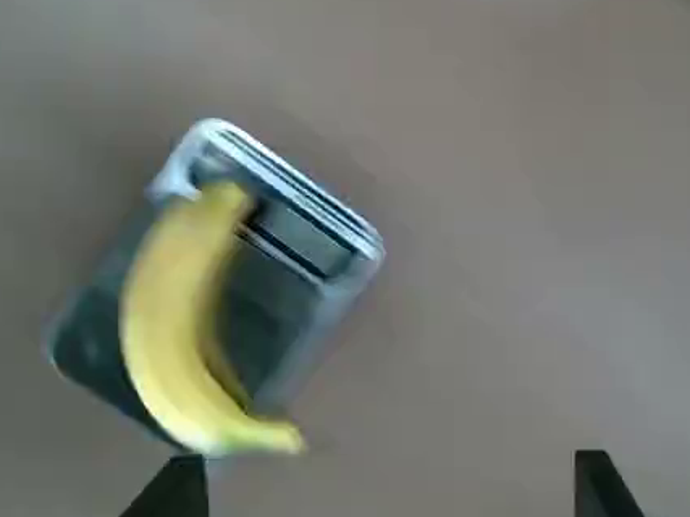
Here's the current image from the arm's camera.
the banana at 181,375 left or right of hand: Left.
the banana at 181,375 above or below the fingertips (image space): Above.
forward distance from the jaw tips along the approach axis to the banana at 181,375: 221 millimetres.
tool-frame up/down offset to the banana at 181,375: 56 millimetres down.
